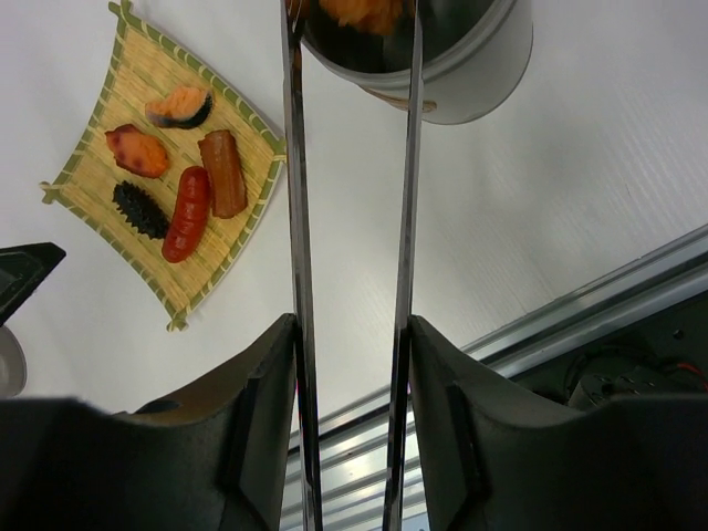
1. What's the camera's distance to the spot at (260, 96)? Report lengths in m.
~0.367 metres
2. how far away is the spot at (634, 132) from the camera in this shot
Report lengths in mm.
~277 millimetres
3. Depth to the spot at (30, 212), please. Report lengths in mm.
~502 millimetres
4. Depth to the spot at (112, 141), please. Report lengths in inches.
~16.0 inches
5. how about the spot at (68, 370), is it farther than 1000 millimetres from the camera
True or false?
false
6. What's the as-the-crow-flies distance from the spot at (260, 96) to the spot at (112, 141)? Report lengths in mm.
~156 millimetres
